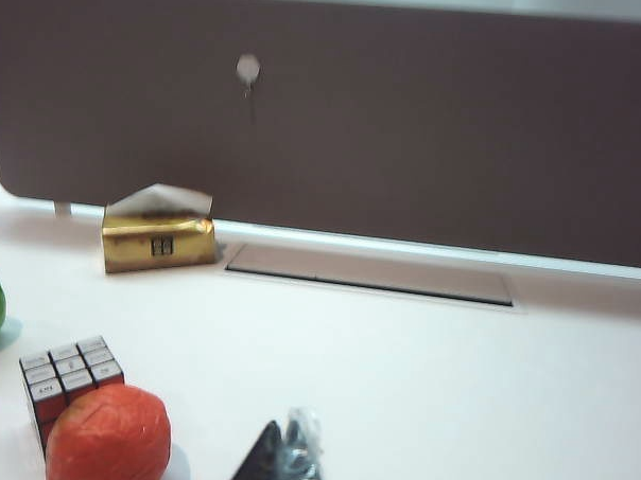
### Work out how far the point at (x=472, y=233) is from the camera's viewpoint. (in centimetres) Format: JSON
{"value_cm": 69.1}

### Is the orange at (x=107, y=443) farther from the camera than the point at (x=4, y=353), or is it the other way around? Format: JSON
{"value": "point at (x=4, y=353)"}

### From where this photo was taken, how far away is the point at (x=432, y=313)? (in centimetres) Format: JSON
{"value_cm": 56.5}

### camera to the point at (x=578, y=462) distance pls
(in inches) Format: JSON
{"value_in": 14.3}

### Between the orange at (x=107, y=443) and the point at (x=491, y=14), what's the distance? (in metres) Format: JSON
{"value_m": 0.589}

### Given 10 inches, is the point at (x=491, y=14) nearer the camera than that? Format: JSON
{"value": false}

